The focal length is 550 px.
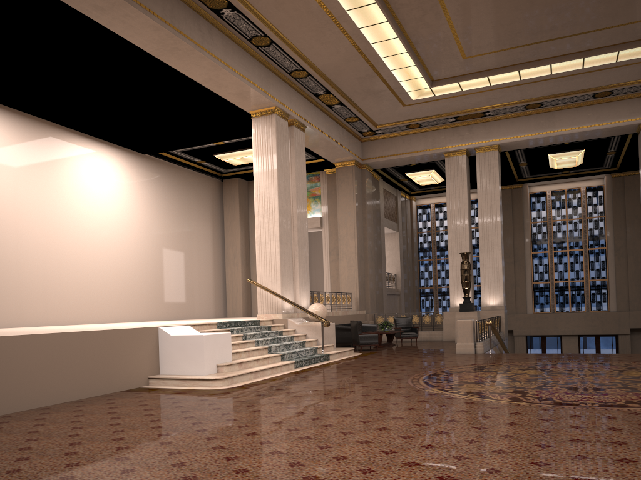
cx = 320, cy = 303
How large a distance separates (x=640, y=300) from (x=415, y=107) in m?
12.7

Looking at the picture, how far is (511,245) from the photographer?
2417 centimetres

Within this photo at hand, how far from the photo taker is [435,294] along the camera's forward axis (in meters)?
26.1

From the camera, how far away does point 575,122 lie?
16892 mm

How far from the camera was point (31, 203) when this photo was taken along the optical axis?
547 inches

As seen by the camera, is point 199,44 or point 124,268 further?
point 124,268

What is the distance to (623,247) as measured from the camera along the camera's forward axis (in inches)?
884

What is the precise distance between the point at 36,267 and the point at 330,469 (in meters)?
12.5

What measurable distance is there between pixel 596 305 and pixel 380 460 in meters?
22.3

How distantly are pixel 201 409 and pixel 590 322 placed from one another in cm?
2027

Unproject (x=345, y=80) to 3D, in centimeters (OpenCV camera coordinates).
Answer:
(66, -599, 1480)

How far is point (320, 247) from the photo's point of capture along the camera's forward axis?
2862 cm

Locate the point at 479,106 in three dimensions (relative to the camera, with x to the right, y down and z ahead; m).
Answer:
(4.92, -6.11, 17.10)

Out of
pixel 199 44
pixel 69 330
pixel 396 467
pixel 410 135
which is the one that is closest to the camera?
pixel 396 467

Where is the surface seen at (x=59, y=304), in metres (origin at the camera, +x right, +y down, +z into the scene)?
(-6.90, 0.04, 14.56)

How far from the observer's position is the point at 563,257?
2393 centimetres

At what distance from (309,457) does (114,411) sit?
11.2ft

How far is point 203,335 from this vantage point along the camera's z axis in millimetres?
9040

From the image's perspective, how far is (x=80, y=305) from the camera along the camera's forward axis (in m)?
15.2

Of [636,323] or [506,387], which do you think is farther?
[636,323]

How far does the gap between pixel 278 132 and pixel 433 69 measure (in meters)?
4.49

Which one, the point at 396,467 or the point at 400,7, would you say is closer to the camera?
the point at 396,467

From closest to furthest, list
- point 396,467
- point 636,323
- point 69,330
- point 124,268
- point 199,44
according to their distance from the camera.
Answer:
point 396,467
point 69,330
point 199,44
point 124,268
point 636,323
